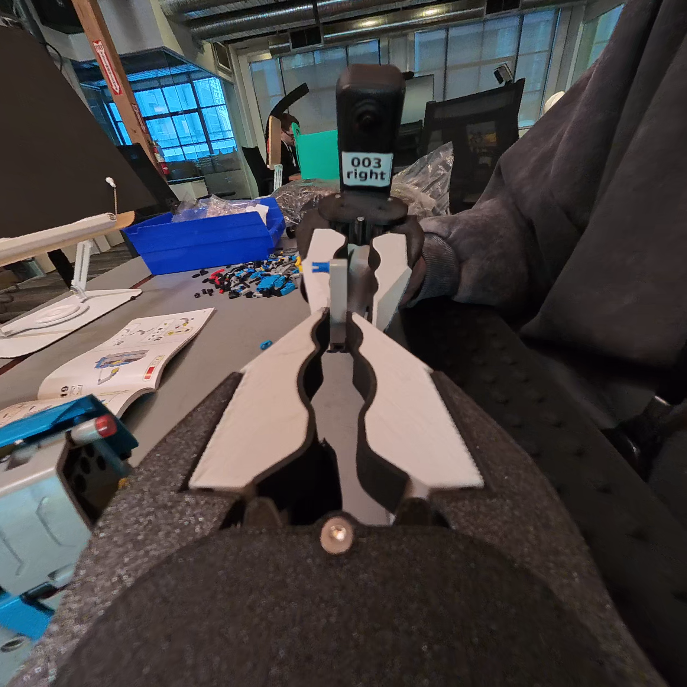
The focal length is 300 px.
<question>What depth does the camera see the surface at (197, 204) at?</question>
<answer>around 69.6 cm</answer>
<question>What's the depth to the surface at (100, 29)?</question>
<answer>around 312.0 cm</answer>
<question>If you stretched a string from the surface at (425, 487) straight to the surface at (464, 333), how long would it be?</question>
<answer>around 25.0 cm</answer>
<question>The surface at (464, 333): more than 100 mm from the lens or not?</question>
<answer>yep</answer>
